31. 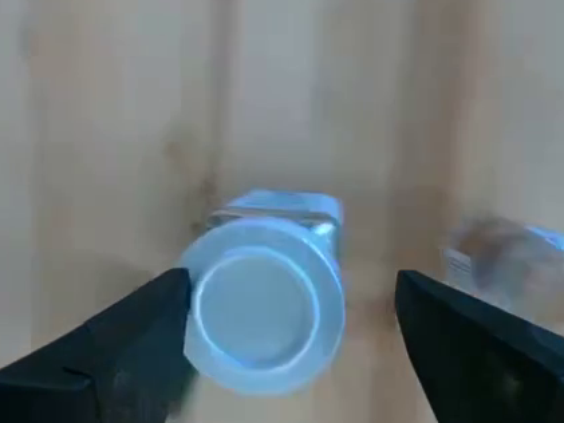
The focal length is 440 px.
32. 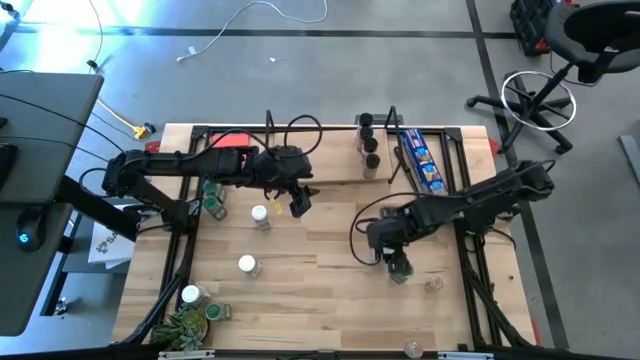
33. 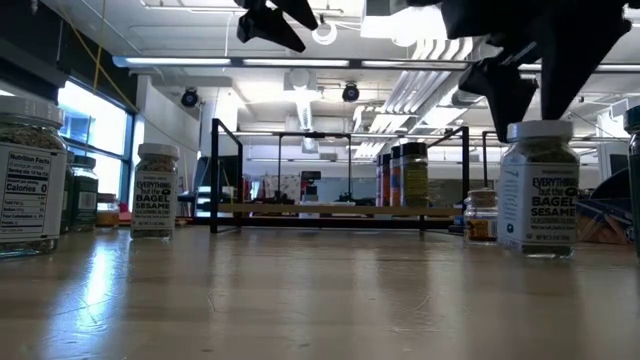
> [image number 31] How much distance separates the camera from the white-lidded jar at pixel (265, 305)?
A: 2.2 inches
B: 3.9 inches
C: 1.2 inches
B
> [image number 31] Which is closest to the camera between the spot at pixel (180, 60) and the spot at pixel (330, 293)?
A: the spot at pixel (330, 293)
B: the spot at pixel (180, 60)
A
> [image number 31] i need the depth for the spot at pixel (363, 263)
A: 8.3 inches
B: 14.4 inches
A
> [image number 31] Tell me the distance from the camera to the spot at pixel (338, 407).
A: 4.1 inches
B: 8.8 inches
B
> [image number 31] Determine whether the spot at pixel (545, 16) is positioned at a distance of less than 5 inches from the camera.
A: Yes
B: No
B
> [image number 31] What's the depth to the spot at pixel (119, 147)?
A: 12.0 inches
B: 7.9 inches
B
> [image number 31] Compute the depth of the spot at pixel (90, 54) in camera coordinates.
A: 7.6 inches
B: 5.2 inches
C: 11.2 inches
A
